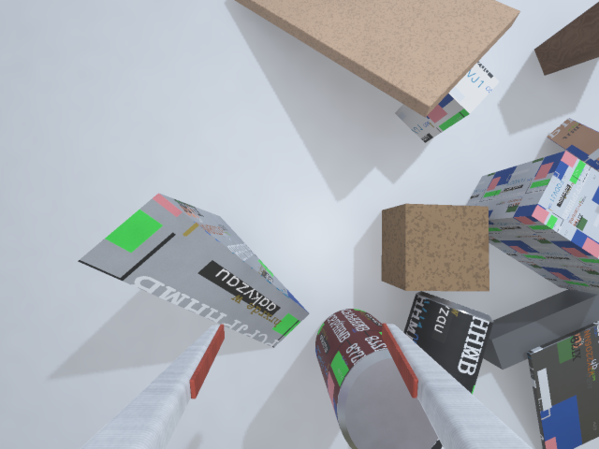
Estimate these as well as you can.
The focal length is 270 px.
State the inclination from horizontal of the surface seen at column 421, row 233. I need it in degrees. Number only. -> 0
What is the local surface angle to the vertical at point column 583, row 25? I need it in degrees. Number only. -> 0
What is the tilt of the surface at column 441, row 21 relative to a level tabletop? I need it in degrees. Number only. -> 19
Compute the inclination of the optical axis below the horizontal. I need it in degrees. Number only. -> 85
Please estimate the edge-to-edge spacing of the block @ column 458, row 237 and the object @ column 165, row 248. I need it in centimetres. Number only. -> 8.3
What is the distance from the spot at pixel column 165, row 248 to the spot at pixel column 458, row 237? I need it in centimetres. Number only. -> 23.2
